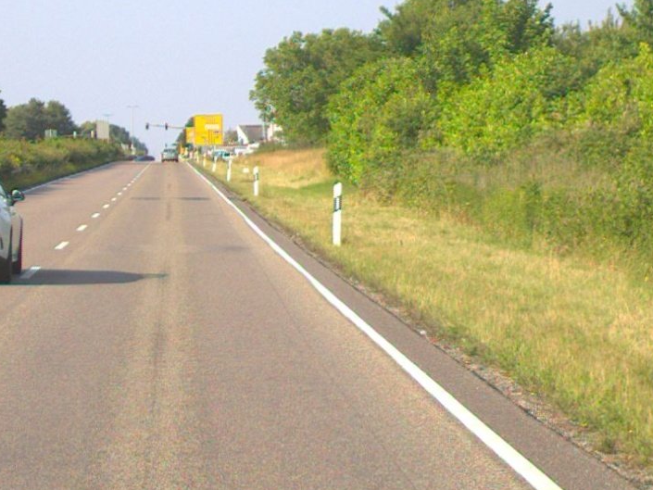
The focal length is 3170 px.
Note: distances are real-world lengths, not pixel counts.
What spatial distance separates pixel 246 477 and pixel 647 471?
2.21 metres

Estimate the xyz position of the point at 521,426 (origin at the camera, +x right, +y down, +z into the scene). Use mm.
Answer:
(1118, 1036, 18309)

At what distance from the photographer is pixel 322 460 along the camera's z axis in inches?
637

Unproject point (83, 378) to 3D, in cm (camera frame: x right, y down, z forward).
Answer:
(-167, 92, 2187)

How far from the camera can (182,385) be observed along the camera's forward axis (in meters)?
21.3

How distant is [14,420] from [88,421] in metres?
0.58

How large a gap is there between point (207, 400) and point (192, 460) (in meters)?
3.84

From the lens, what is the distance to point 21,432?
698 inches

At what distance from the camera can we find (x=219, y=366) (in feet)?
76.9

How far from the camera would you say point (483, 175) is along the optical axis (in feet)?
253

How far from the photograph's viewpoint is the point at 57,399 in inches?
789

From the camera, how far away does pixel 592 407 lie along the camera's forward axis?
19518 millimetres

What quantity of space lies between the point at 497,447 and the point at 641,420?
70.6 inches

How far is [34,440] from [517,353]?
8513 millimetres

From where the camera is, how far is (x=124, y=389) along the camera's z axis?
2109cm

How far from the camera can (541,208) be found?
207ft

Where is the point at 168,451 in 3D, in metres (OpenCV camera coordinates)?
(-0.84, 1.08, 16.69)
